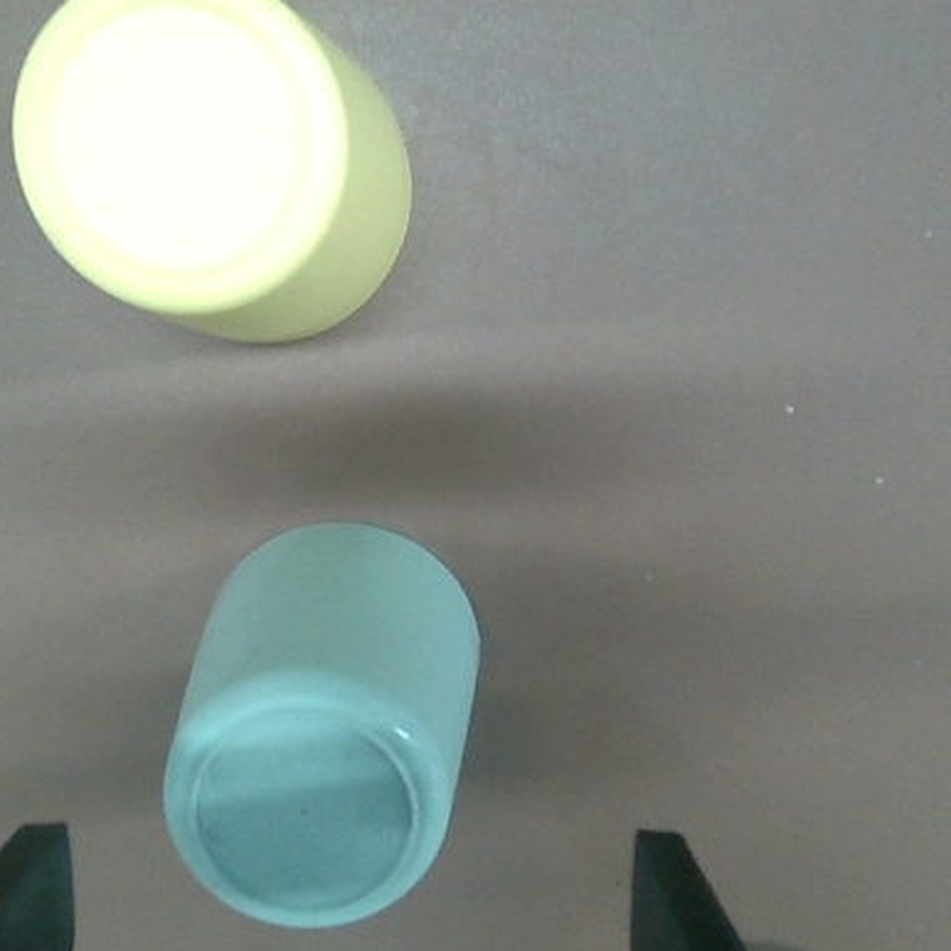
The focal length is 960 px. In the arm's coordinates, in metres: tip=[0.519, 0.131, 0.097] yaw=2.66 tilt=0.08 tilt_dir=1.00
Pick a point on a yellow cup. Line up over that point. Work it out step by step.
Yellow cup: pixel (210, 146)
Where the gripper would land: (368, 797)
Offset right in the image ≈ -0.023 m
Offset up in the image ≈ 0.119 m
Image right, in the arm's axes = (cos(yaw), sin(yaw)) = (cos(2.66), sin(2.66)) = (-0.886, 0.463)
Image up, in the arm's axes = (-sin(yaw), cos(yaw)) = (-0.463, -0.886)
Move = offset right × image right + offset up × image up = -0.023 × (-0.886, 0.463) + 0.119 × (-0.463, -0.886) = (-0.035, -0.116) m
Target = tip + move = (0.519, 0.131) + (-0.035, -0.116) = (0.484, 0.015) m
Distance to move = √((-0.035)² + (-0.116)²) = 0.121 m
Lined up already (within 0.02 m)? 0.121 ≥ 0.02, so no
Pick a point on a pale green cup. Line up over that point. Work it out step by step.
Pale green cup: pixel (323, 728)
Where the gripper would land: (368, 797)
Offset right in the image ≈ -0.008 m
Offset up in the image ≈ 0.015 m
Image right, in the arm's axes = (cos(yaw), sin(yaw)) = (cos(2.66), sin(2.66)) = (-0.886, 0.463)
Image up, in the arm's axes = (-sin(yaw), cos(yaw)) = (-0.463, -0.886)
Move = offset right × image right + offset up × image up = -0.008 × (-0.886, 0.463) + 0.015 × (-0.463, -0.886) = (0.000, -0.017) m
Target = tip + move = (0.519, 0.131) + (0.000, -0.017) = (0.519, 0.114) m
Distance to move = √(0.000² + (-0.017)²) = 0.017 m
Lined up already (within 0.02 m)? 0.017 < 0.02, so yes
